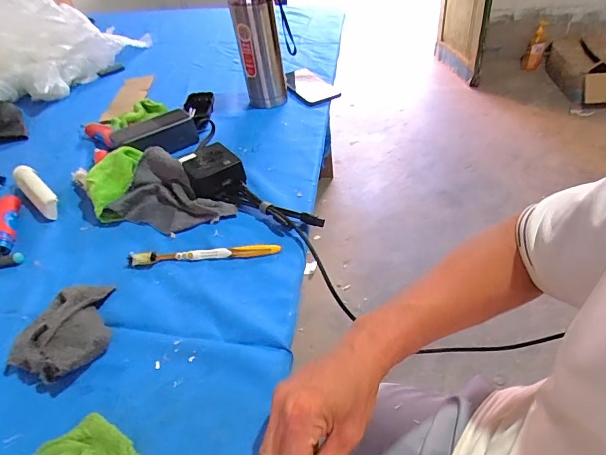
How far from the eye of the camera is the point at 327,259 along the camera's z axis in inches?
52.18

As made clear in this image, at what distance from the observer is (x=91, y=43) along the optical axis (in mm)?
999

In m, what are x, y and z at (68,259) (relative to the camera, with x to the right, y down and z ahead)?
(-0.296, 0.043, 0.543)

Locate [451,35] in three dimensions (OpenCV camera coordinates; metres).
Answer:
(0.837, -1.067, 2.182)

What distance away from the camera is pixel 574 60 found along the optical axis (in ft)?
6.315

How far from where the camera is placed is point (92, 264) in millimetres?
534

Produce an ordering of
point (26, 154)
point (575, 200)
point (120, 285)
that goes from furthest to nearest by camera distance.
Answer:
1. point (26, 154)
2. point (120, 285)
3. point (575, 200)

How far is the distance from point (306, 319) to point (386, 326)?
883 mm

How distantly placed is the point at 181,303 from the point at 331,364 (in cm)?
22.3

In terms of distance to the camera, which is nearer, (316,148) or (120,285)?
(120,285)

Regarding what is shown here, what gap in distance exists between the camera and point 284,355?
0.406 metres

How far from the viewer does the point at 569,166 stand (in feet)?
5.219

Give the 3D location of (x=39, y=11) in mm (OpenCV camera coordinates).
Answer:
(-550, -454, 929)

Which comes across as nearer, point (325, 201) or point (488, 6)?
point (325, 201)

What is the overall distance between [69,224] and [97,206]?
0.182 feet

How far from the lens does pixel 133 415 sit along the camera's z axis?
378 millimetres

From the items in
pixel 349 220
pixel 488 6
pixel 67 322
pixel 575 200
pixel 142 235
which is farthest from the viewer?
pixel 488 6

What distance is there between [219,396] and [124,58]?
0.932 meters

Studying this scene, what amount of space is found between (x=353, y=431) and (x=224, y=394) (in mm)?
146

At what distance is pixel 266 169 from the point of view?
655 millimetres

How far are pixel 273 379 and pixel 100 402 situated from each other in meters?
0.164

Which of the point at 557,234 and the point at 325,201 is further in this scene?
the point at 325,201

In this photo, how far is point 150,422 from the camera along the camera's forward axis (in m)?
0.372
